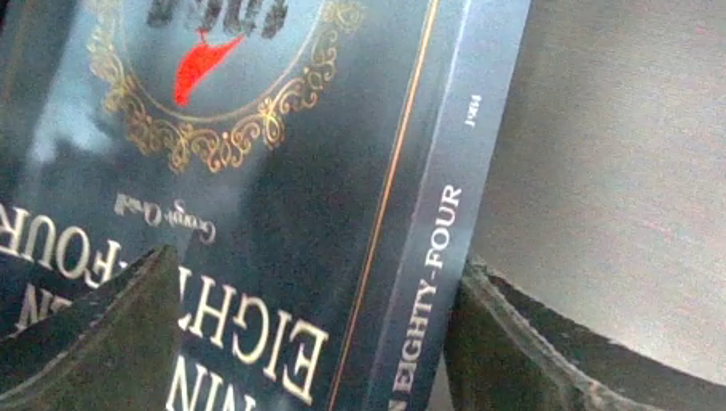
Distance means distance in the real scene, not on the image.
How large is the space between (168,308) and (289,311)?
0.92 inches

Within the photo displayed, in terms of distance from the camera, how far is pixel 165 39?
16.7cm

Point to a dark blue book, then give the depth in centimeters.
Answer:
(249, 67), 15.0 centimeters

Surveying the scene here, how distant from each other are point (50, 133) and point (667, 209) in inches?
6.22

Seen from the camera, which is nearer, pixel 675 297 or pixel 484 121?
pixel 484 121

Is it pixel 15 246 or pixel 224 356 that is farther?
pixel 15 246

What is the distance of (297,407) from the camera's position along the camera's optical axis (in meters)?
0.133

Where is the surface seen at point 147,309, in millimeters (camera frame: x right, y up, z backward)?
(-37, -18, -116)

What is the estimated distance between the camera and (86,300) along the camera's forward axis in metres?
0.107

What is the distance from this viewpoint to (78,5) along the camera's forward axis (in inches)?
7.26

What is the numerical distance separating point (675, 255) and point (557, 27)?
0.207ft

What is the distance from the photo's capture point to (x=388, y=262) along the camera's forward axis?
0.125 metres

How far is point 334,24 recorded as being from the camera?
13.8cm

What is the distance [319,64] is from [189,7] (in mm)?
46

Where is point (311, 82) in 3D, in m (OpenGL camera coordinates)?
(-0.011, 0.025, -0.140)

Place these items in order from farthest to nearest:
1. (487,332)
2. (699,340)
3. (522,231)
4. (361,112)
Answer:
(522,231), (699,340), (361,112), (487,332)

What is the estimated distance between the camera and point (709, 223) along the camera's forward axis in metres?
0.158

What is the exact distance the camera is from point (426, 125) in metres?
0.123
